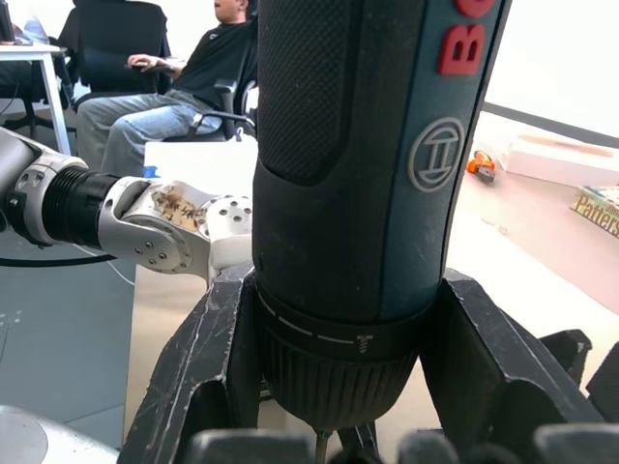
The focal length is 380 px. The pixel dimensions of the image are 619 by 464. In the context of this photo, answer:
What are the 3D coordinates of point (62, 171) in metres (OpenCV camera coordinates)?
(-0.177, -0.040, 0.264)

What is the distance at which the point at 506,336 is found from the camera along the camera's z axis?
0.206ft

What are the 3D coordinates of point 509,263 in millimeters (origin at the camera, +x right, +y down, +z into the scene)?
(201, 36, 389)

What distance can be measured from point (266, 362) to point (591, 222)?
57.4cm

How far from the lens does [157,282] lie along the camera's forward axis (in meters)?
0.306

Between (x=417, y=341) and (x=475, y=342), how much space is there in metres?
0.014

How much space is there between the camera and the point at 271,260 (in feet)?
0.224

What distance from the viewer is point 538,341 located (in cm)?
6.3

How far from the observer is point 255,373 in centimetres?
7.8

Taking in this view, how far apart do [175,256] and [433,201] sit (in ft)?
0.750

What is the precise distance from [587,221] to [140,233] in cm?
55.0

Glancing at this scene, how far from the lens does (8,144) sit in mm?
257

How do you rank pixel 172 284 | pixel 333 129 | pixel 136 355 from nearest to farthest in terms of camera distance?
pixel 333 129 < pixel 136 355 < pixel 172 284

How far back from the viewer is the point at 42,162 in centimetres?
26.3

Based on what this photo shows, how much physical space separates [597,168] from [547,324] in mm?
431

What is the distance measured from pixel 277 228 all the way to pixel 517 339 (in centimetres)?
4.4

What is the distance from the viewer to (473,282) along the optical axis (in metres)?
0.077

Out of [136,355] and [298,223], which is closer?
[298,223]

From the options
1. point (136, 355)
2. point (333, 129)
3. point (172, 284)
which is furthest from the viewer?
point (172, 284)

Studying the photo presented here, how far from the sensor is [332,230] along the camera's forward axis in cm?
6.0

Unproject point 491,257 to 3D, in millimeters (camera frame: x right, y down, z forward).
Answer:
(186, 30, 396)

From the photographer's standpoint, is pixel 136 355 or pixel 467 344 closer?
pixel 467 344

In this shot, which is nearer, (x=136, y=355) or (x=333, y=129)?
(x=333, y=129)
